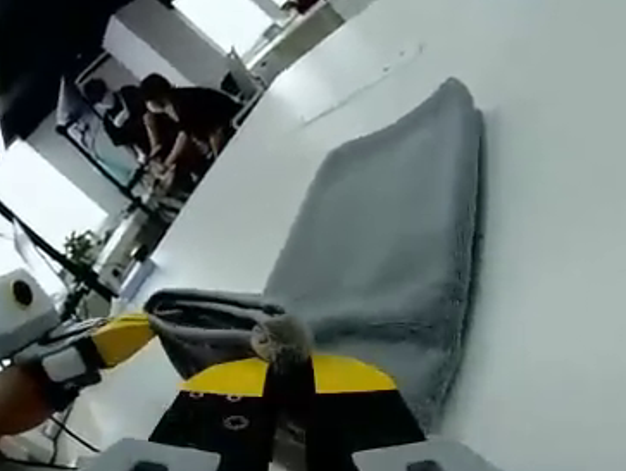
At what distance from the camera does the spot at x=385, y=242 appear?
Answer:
22.8cm
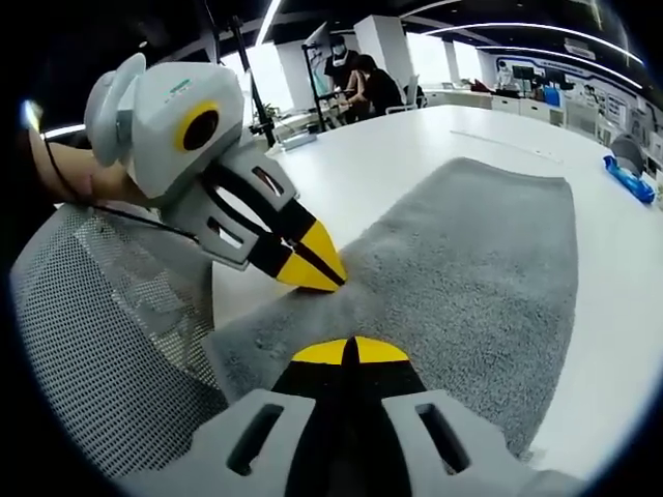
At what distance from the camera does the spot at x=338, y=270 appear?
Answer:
15.5cm
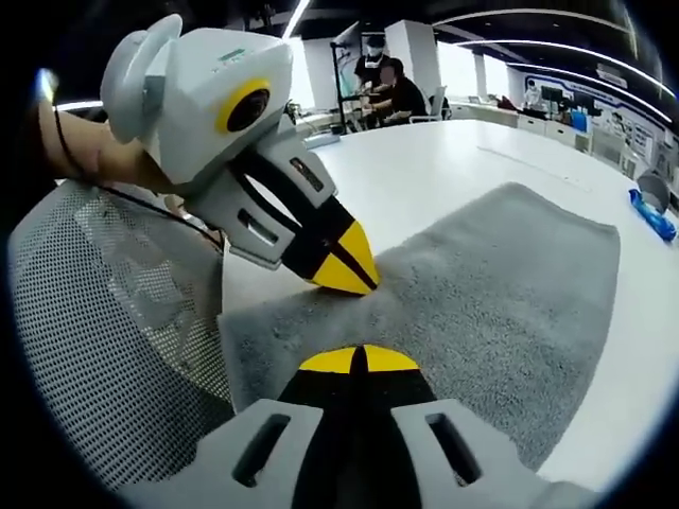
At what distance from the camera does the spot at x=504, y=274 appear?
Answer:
14.4cm
